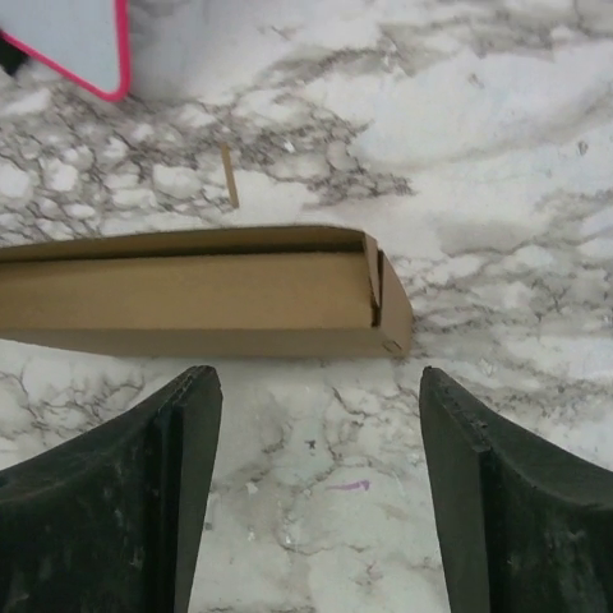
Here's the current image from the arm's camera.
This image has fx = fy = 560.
1. How does the small wooden stick at (x=227, y=165) compare with the paper box at (x=280, y=293) in distance from the camera? Answer farther or closer.
Farther.
2. Would a straight-line move of 18 cm from the gripper's fingertips be enough to reach the whiteboard at (x=69, y=32)?
No.
3. Down or up in the picture: which way must the paper box at (x=280, y=293) go to end up at the whiteboard at (x=69, y=32)?
Up.
4. Which horizontal way, in image terms, does the small wooden stick at (x=227, y=165) need to be moved to align with the gripper?
Right.
5. Which side of the whiteboard at (x=69, y=32) is the paper box at (x=280, y=293) on in the image, left or right?
Right.
